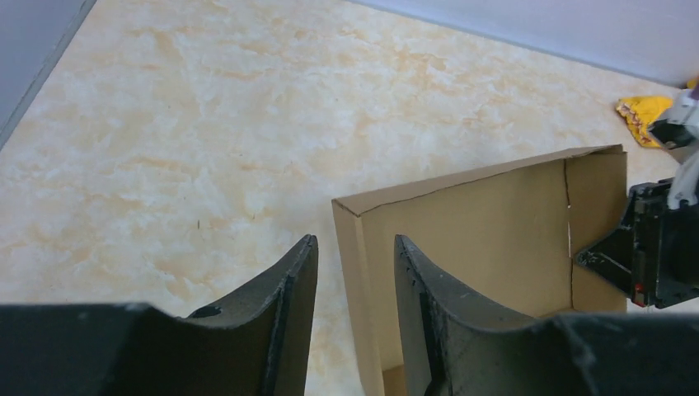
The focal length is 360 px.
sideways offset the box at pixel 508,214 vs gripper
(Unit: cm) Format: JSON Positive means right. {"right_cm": 15.4}
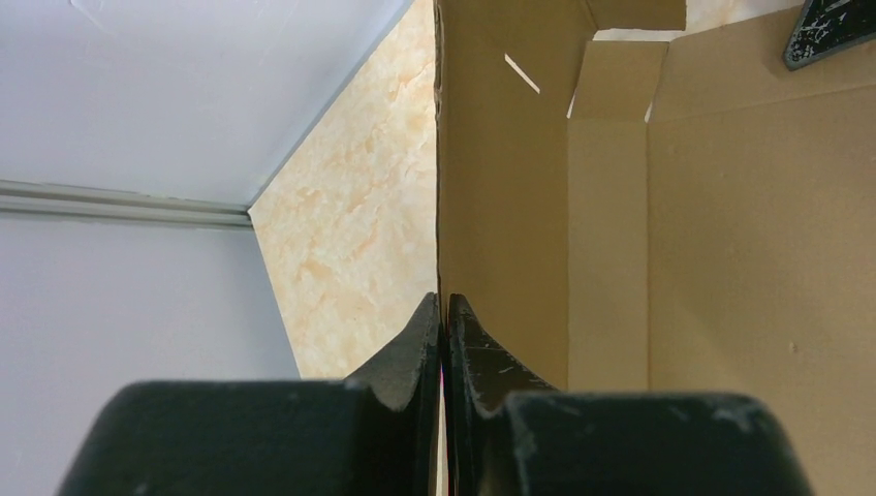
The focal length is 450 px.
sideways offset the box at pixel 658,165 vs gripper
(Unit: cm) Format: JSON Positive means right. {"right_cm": 15.4}
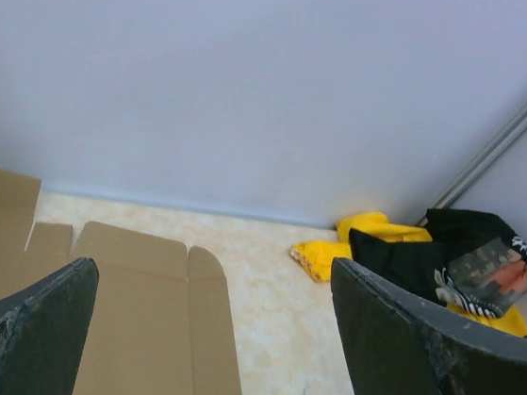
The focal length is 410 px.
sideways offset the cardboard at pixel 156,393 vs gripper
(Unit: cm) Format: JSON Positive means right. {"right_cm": -6.6}
